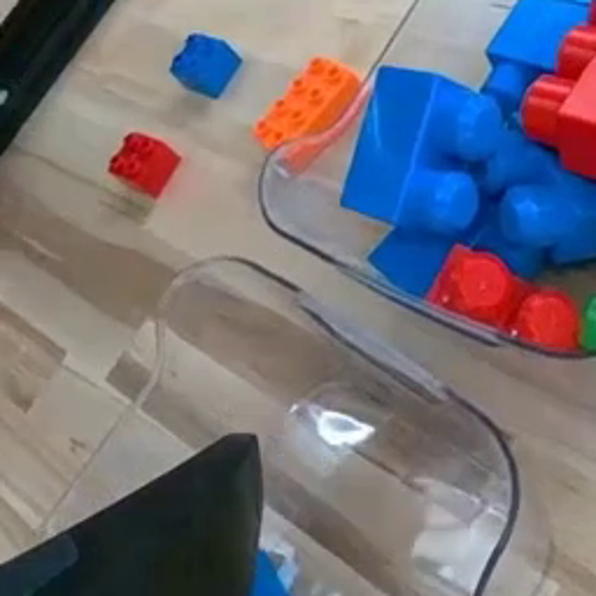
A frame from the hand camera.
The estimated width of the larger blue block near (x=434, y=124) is 5.1 centimeters.
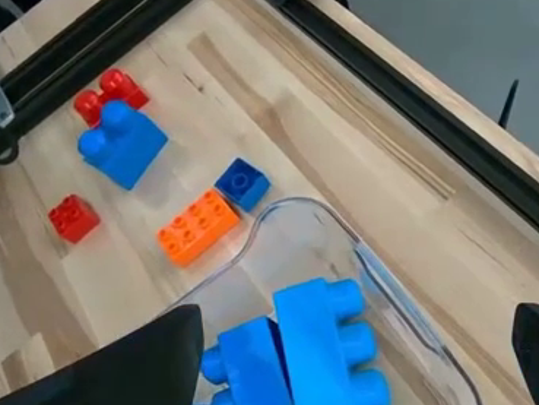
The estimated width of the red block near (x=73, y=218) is 3.6 centimeters.
